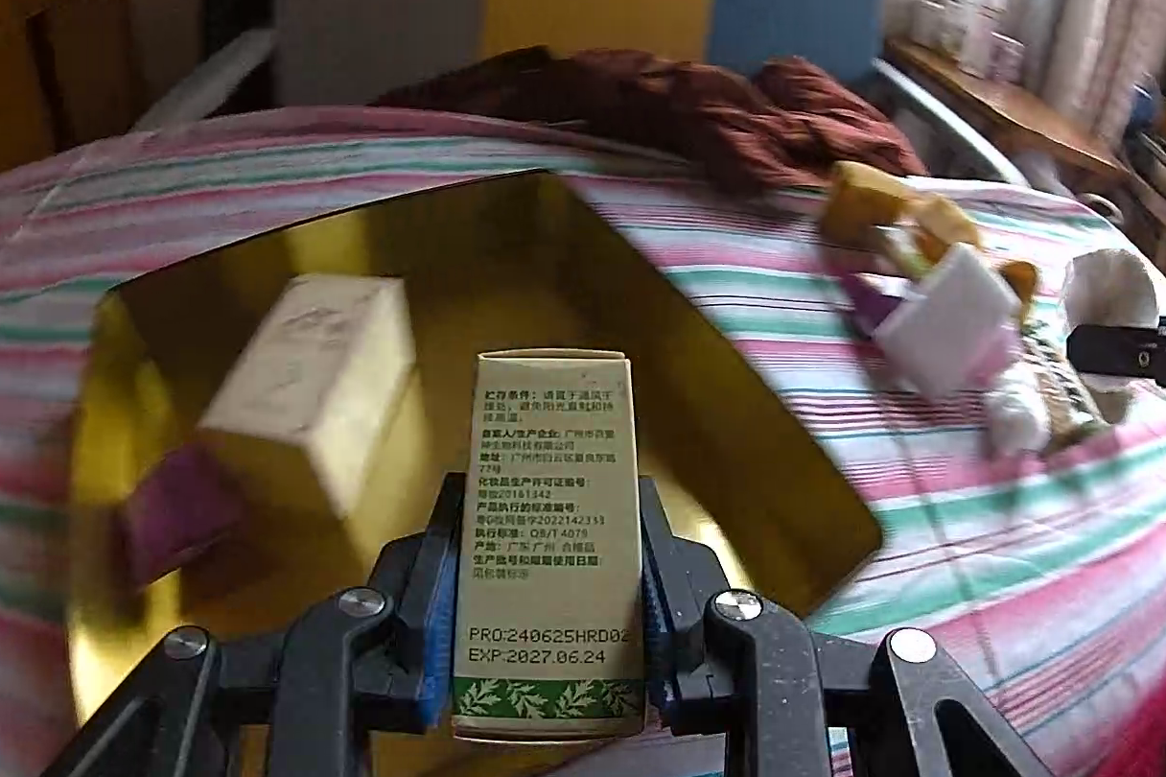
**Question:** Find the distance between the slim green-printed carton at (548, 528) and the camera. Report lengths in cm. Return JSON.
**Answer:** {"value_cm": 9.7}

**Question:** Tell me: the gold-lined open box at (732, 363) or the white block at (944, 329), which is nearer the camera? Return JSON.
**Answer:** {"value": "gold-lined open box"}

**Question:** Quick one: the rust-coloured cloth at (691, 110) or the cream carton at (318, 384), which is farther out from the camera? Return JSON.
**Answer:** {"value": "rust-coloured cloth"}

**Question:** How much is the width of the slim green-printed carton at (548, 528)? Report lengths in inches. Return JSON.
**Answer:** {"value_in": 1.2}

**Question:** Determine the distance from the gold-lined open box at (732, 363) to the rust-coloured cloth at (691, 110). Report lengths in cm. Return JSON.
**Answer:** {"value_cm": 27.1}

